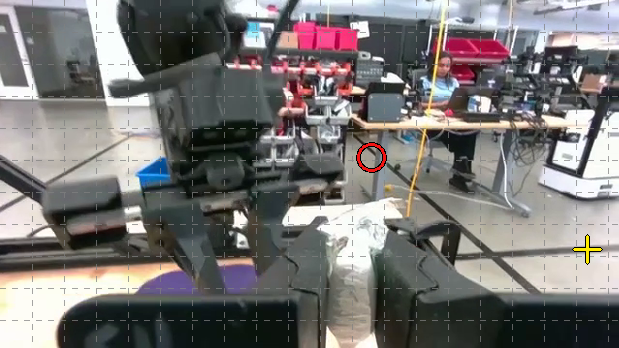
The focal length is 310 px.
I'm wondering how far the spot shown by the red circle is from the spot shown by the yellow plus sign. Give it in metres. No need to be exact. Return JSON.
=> {"answer_m": 2.1}
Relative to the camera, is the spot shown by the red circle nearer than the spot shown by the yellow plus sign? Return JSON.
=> {"answer": false}
